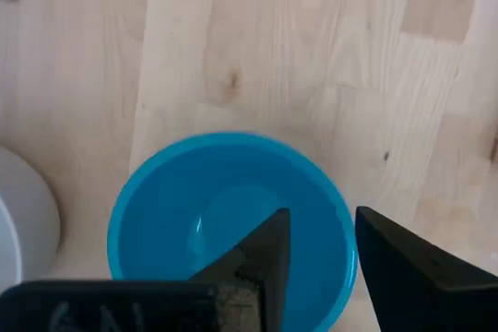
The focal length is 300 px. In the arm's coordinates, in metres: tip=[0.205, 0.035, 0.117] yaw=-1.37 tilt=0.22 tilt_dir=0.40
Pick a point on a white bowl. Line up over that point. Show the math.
White bowl: at (28, 217)
Going straight down, the gripper lands at: (316, 184)
Offset right in the picture ≈ -0.194 m
Offset up in the picture ≈ -0.028 m
Picture right, in the arm's axes = (cos(yaw), sin(yaw)) = (cos(-1.37), sin(-1.37)) = (0.199, -0.980)
Picture up, in the arm's axes = (-sin(yaw), cos(yaw)) = (0.980, 0.199)
Move = offset right × picture right + offset up × picture up = -0.194 × (0.199, -0.980) + (-0.028) × (0.980, 0.199) = (-0.066, 0.185) m
New position = tip + move = (0.205, 0.035) + (-0.066, 0.185) = (0.139, 0.220) m
Length of the move = √((-0.066)² + 0.185²) = 0.196 m
Lined up before moving (within 0.02 m)? 0.196 ≥ 0.02, so no
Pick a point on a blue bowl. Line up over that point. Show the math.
Blue bowl: at (208, 188)
Going straight down, the gripper lands at: (316, 184)
Offset right in the picture ≈ -0.080 m
Offset up in the picture ≈ -0.014 m
Picture right, in the arm's axes = (cos(yaw), sin(yaw)) = (cos(-1.37), sin(-1.37)) = (0.199, -0.980)
Picture up, in the arm's axes = (-sin(yaw), cos(yaw)) = (0.980, 0.199)
Move = offset right × picture right + offset up × picture up = -0.080 × (0.199, -0.980) + (-0.014) × (0.980, 0.199) = (-0.030, 0.076) m
New position = tip + move = (0.205, 0.035) + (-0.030, 0.076) = (0.175, 0.111) m
Length of the move = √((-0.030)² + 0.076²) = 0.082 m
Lined up before moving (within 0.02 m)? 0.082 ≥ 0.02, so no
